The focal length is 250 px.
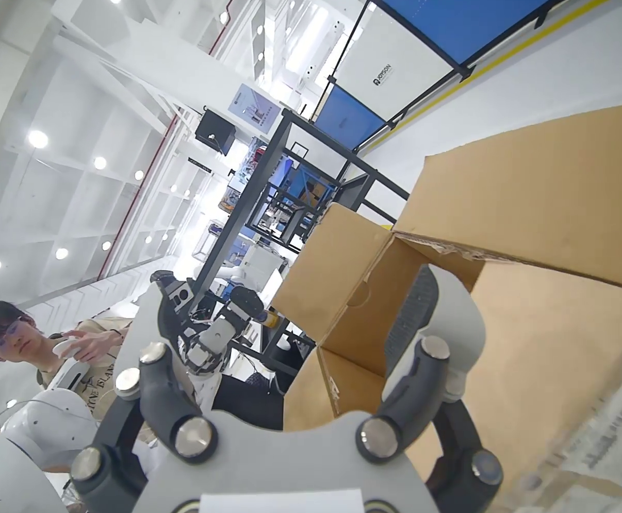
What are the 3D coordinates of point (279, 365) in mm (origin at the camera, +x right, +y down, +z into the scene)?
(-117, 409, 908)

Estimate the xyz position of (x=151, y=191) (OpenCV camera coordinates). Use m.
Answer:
(-3.400, -1.352, 5.044)

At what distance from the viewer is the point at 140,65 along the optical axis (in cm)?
341.0

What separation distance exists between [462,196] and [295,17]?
603.5cm

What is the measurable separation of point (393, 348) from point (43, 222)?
5552 mm

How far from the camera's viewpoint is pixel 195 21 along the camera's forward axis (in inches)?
155.33

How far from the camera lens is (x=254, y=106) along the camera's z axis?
12.298ft

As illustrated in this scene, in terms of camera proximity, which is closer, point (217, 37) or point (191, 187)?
point (217, 37)

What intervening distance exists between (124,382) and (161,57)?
5.025 meters

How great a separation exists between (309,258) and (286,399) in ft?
0.796

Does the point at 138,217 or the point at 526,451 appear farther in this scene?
the point at 138,217

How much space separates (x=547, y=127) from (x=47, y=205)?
552.9 centimetres

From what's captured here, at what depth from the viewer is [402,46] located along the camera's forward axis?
8.024 ft

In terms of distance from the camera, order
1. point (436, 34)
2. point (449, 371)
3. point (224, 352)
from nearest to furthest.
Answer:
1. point (449, 371)
2. point (224, 352)
3. point (436, 34)

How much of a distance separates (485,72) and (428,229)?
9.202ft

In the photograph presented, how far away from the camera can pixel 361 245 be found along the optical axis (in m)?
0.407

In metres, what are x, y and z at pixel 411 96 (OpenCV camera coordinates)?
(1.234, -1.950, 3.006)

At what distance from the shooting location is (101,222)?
4.604 m

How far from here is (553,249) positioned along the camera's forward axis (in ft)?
0.544

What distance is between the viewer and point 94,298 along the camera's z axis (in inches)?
176.53

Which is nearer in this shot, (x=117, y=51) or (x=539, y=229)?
(x=539, y=229)

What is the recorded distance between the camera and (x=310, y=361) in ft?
1.370

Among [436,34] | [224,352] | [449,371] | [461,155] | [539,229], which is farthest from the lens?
[436,34]
